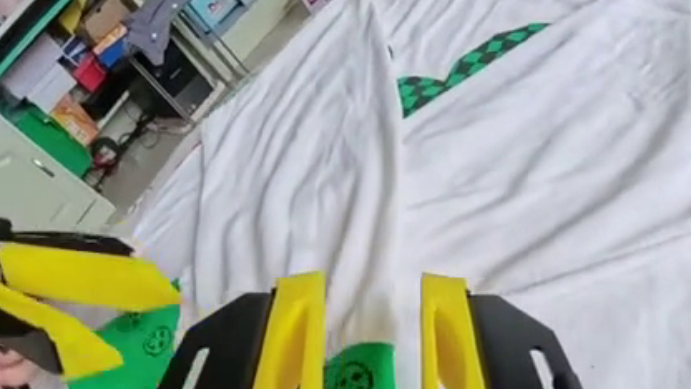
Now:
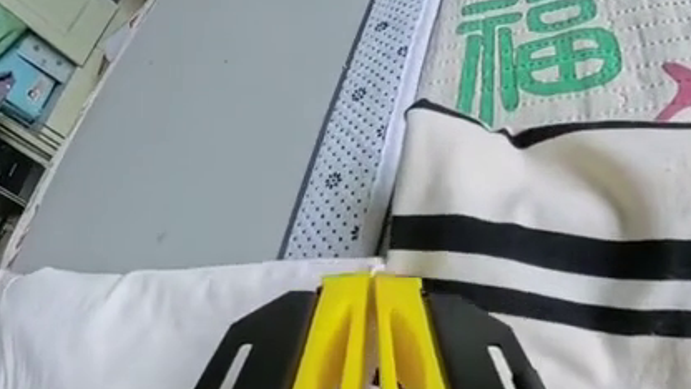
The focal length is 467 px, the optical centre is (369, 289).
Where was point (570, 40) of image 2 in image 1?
out of view
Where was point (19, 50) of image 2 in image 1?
out of view
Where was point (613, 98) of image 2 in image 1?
out of view
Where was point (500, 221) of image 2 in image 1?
out of view
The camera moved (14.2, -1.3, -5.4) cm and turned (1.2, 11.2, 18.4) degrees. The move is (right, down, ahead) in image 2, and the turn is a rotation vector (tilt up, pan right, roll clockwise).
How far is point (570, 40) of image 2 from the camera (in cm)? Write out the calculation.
In image 1: out of view, so can't triangulate
Estimated depth ≈ 23.7 cm
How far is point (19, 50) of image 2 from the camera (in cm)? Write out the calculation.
In image 1: out of view, so can't triangulate
Estimated depth ≈ 179.4 cm
